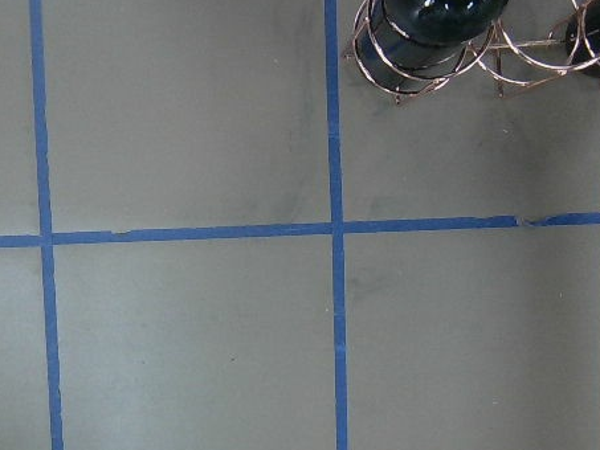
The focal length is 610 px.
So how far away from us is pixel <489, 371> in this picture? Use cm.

Pixel <489, 371> appears at a camera distance of 53.3 centimetres.

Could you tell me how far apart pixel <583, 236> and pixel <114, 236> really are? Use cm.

Going straight from pixel <583, 236> to pixel <114, 236> covers 39.9 centimetres.

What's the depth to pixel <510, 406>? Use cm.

From where the picture was taken, pixel <510, 406> is about 53.5 centimetres away.

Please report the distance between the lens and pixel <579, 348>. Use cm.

The image puts pixel <579, 348> at a depth of 53.7 centimetres.

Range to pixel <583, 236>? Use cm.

The depth of pixel <583, 236> is 53.4 centimetres.

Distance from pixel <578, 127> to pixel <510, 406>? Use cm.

As the crow flies, pixel <510, 406> to pixel <578, 127> is 24.7 centimetres.

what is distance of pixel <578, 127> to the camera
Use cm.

Pixel <578, 127> lies at roughly 53.0 centimetres from the camera.

